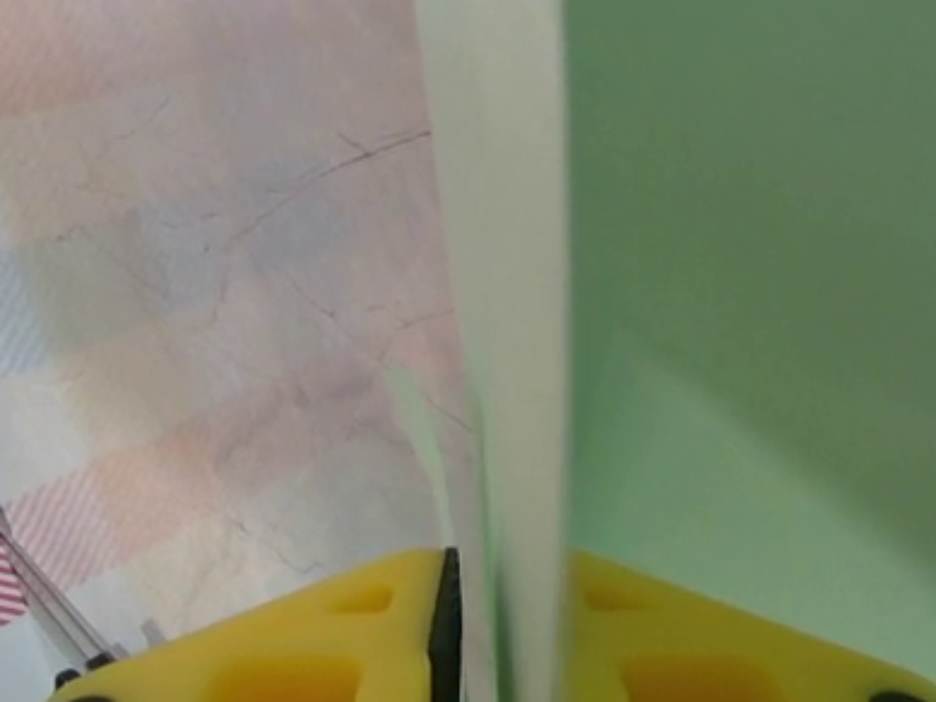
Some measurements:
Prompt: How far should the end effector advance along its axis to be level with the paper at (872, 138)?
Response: 1.2 cm

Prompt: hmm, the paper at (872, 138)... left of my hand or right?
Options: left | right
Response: right

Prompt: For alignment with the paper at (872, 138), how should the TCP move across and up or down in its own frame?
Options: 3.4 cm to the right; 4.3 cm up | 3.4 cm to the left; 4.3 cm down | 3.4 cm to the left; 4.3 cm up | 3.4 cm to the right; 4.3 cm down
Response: 3.4 cm to the right; 4.3 cm up

